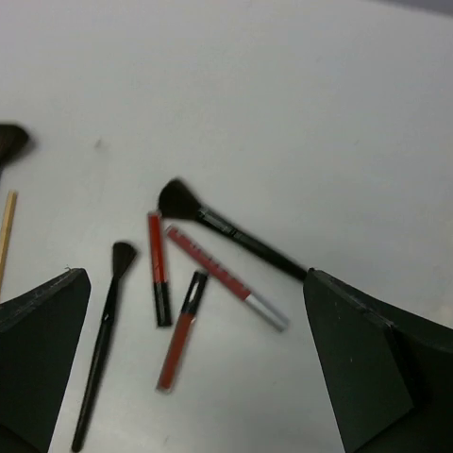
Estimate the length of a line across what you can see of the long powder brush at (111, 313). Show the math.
Real span ≈ 16.1 cm
Endpoints: (86, 433), (126, 242)
Span in the image = √((126 - 86)² + (433 - 242)²) = 195 px
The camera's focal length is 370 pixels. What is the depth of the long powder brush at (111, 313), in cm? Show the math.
Depth = focal length × real span / span in the image = 370 × 16.1 / 195 = 30.5 cm
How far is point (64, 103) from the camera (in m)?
0.392
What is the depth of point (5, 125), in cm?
37.7
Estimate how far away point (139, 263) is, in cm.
33.8
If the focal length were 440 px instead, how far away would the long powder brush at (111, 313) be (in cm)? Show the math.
Depth = focal length × real span / span in the image = 440 × 16.1 / 195 = 36.3 cm
